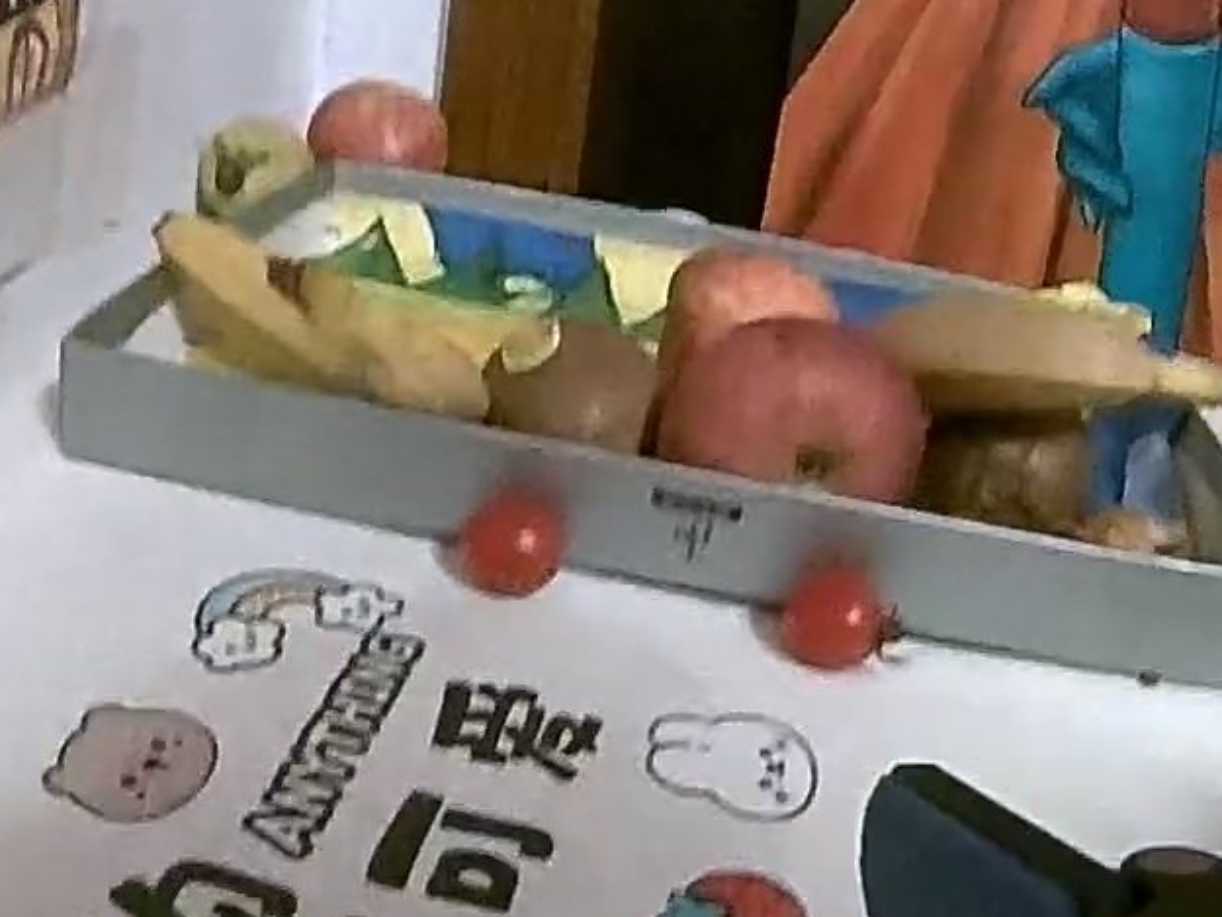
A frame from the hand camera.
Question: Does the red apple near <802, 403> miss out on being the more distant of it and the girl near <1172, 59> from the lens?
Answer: yes

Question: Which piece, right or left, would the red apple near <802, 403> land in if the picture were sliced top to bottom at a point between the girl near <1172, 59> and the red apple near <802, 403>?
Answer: left

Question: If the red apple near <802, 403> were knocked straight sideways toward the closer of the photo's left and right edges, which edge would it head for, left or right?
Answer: right

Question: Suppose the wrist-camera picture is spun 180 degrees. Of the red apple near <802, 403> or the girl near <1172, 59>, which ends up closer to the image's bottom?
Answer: the girl

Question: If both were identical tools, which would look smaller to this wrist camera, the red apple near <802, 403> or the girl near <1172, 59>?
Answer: the girl

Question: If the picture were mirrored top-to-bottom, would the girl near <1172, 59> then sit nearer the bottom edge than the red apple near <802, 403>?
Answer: yes

